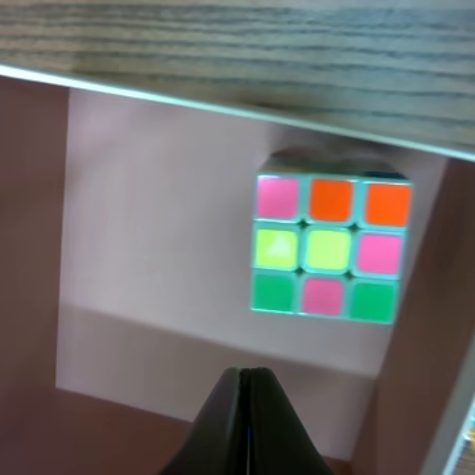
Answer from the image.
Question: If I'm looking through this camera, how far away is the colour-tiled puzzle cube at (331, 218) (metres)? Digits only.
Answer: 0.155

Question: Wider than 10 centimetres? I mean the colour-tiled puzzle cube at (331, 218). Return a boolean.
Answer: False

